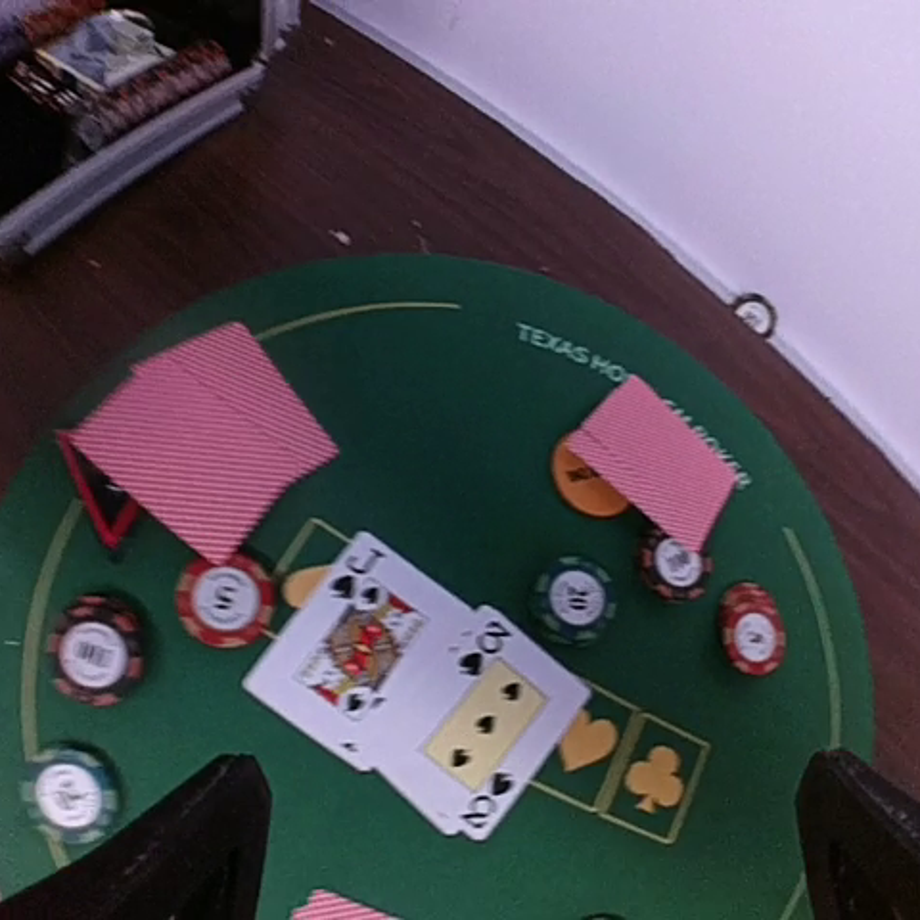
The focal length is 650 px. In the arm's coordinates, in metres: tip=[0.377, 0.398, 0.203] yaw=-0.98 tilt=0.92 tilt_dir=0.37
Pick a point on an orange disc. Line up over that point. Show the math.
Orange disc: at (581, 487)
Spot straight below the gripper: (416, 779)
Error right in the picture ~ 0.078 m
Error up in the picture ~ 0.145 m
Picture right, in the arm's axes = (cos(yaw), sin(yaw)) = (cos(-0.98), sin(-0.98)) = (0.557, -0.830)
Picture up, in the arm's axes = (-sin(yaw), cos(yaw)) = (0.830, 0.557)
Move = error right * picture right + error up * picture up = 0.078 * (0.557, -0.830) + 0.145 * (0.830, 0.557) = (0.164, 0.016) m
New position = tip + move = (0.377, 0.398) + (0.164, 0.016) = (0.541, 0.414) m
Distance to move = sqrt(0.164**2 + 0.016**2) = 0.165 m
Already lined up (within 0.02 m)? 0.165 >= 0.02, so no
